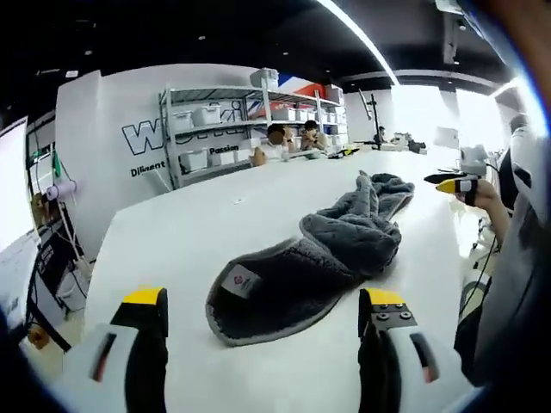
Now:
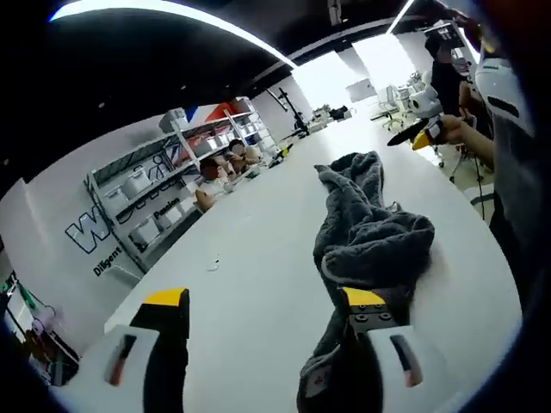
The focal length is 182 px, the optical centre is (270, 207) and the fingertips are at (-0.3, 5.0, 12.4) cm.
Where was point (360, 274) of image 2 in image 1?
[321, 236]
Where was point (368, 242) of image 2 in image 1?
[343, 221]
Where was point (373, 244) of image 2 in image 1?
[343, 223]
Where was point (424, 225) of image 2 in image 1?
[392, 234]
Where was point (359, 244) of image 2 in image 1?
[336, 219]
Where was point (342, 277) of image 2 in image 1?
[308, 232]
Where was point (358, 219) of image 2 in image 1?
[355, 214]
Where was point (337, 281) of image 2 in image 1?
[304, 234]
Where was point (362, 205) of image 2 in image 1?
[365, 206]
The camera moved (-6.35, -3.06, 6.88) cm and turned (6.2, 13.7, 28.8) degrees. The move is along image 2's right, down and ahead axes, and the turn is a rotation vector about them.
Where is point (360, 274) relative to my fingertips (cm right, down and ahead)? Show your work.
Same point in image 1: (321, 236)
Lens distortion: too large to triangulate
Estimated depth ~ 16.2 cm
Right of the camera ~ 9.3 cm
Down from the camera ~ 6.8 cm
Offset = (right, down, depth) - fingertips = (9.3, 6.8, 16.2) - (-0.3, 5.0, 12.4) = (9.6, 1.8, 3.8) cm
If I closed now, would that point be between the fingertips? no
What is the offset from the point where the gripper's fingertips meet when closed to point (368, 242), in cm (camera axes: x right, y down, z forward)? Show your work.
Same point in image 1: (343, 221)
Lens distortion: too large to triangulate
Estimated depth ~ 17.5 cm
Right of the camera ~ 10.7 cm
Down from the camera ~ 3.7 cm
Offset = (right, down, depth) - fingertips = (10.7, 3.7, 17.5) - (-0.3, 5.0, 12.4) = (11.0, -1.3, 5.1) cm
If I closed now, would that point be between the fingertips? no
